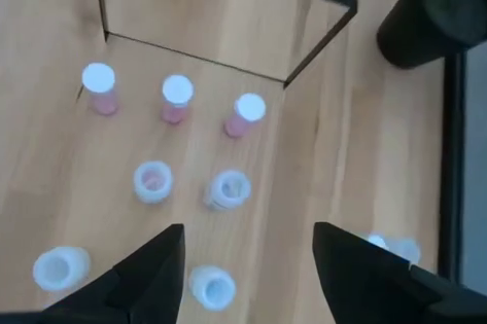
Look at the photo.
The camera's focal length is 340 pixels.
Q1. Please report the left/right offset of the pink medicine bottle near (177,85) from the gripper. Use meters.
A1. Left: 0.046 meters

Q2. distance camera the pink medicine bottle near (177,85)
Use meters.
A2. 0.290 meters

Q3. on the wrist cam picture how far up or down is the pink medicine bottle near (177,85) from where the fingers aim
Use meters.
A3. Up: 0.035 meters

